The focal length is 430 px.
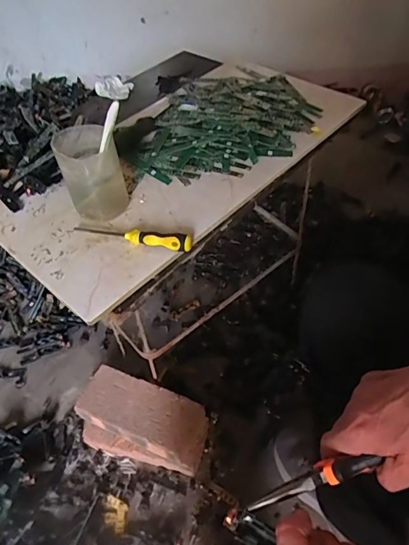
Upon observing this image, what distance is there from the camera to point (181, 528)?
0.725 m

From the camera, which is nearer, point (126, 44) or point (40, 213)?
point (40, 213)

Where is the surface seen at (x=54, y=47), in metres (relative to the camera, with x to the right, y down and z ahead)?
(-0.537, -0.808, 1.540)

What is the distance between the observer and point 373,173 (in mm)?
1244

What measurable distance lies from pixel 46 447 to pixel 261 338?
1.589 feet

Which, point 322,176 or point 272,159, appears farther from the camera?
point 322,176

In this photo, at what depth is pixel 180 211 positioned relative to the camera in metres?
0.602

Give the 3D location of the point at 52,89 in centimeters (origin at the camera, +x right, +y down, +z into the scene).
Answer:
(-56.2, -67.7, 158.6)

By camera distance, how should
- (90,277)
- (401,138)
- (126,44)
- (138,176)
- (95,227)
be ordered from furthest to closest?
(126,44) → (401,138) → (138,176) → (95,227) → (90,277)

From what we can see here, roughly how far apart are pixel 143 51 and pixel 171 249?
1249 millimetres

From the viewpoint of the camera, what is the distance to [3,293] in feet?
3.500

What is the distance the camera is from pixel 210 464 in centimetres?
79.4

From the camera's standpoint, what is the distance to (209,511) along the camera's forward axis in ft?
2.424

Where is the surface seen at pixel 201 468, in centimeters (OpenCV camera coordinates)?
(-0.5, 36.1, 79.2)

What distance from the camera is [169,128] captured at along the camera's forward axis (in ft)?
2.277

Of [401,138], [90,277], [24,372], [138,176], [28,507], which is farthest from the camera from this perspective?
[401,138]

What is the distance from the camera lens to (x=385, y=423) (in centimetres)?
33.5

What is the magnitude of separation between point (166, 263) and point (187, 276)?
1.792ft

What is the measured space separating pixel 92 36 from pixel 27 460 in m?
1.391

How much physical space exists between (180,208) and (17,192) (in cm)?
24.6

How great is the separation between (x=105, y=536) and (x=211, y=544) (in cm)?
17.5

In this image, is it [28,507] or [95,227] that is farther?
[28,507]

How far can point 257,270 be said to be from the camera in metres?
1.066
